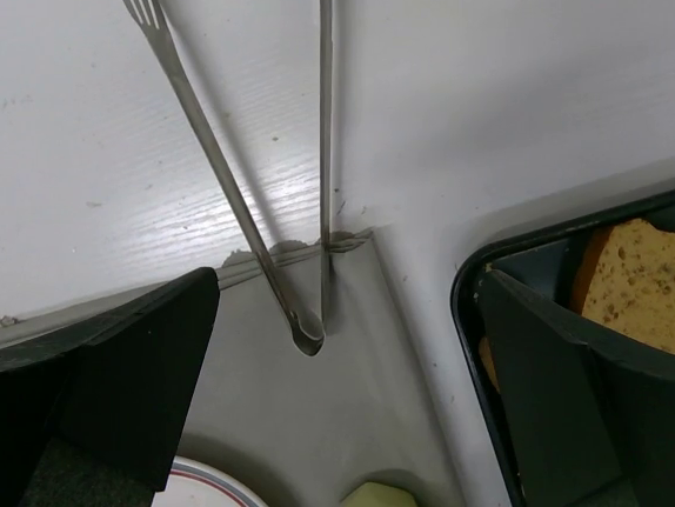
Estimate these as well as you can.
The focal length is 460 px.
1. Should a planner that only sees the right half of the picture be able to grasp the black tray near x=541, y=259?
Yes
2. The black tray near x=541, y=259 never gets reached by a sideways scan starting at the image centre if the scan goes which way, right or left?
Left
